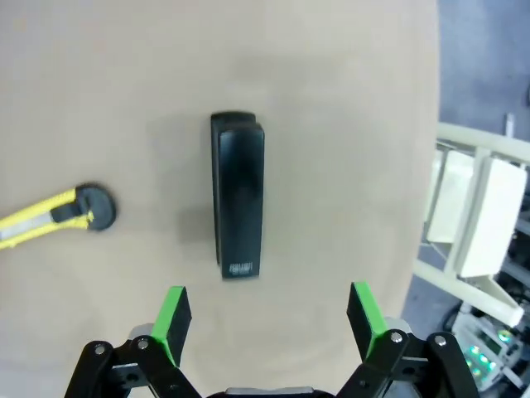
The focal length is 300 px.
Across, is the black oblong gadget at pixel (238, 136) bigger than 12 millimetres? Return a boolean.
true
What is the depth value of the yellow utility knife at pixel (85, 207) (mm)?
Depth: 198 millimetres.
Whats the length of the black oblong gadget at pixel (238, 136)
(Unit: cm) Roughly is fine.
About 12 centimetres, I think.
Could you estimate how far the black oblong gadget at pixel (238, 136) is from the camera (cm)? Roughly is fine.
Approximately 17 centimetres.
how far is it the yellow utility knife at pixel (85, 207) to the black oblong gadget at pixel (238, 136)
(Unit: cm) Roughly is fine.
I'd say 13 centimetres.
